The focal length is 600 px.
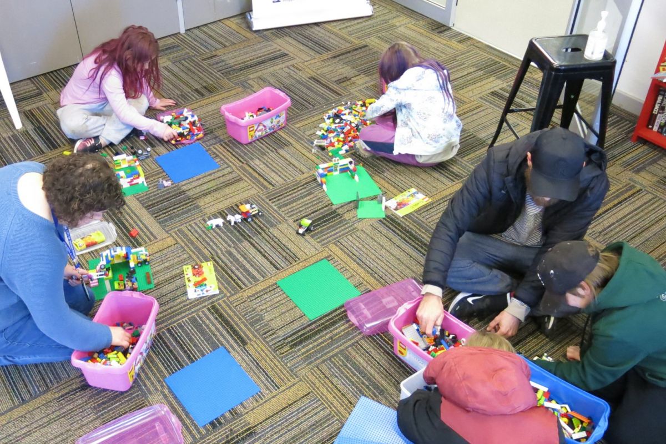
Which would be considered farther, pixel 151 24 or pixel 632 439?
pixel 151 24

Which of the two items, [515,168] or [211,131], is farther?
[211,131]

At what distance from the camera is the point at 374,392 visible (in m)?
2.23

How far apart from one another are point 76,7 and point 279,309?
98.5 inches

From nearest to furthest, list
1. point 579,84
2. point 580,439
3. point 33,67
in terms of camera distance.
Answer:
point 580,439 < point 579,84 < point 33,67

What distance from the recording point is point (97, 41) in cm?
394

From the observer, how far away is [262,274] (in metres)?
2.67

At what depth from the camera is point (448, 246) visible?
2.29 m

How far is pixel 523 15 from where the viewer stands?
403cm

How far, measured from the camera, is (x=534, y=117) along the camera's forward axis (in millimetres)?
2953

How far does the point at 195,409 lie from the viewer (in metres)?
2.14

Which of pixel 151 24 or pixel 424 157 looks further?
pixel 151 24

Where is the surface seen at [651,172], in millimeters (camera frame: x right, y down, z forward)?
(1745, -269, 3297)

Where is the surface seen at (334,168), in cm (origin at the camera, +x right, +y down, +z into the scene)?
(1, -28, 317)

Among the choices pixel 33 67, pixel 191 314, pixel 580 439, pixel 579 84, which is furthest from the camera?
pixel 33 67

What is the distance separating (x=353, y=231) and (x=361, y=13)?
241 cm

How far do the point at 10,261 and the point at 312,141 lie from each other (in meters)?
1.94

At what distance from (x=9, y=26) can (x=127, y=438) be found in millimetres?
2715

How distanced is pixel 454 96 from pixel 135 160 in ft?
6.55

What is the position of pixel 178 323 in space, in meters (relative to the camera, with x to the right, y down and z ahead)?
(-0.63, 0.41, 2.45)

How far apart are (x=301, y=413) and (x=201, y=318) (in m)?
0.61

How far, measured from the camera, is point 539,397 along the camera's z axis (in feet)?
6.70

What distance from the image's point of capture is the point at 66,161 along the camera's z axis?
1786 mm
